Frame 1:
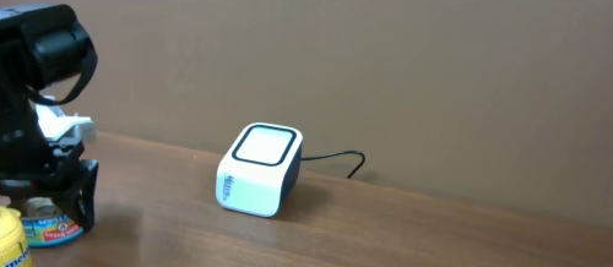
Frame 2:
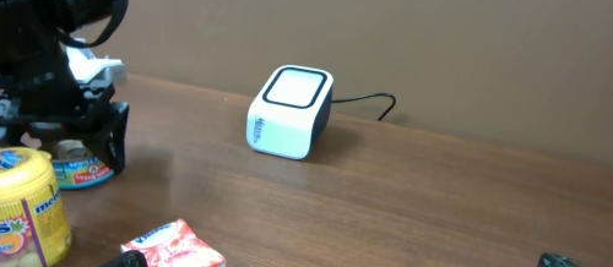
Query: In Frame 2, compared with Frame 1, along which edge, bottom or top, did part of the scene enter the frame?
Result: bottom
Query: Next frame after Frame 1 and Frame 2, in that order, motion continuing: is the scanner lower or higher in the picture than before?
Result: higher
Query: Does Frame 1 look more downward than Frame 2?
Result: no
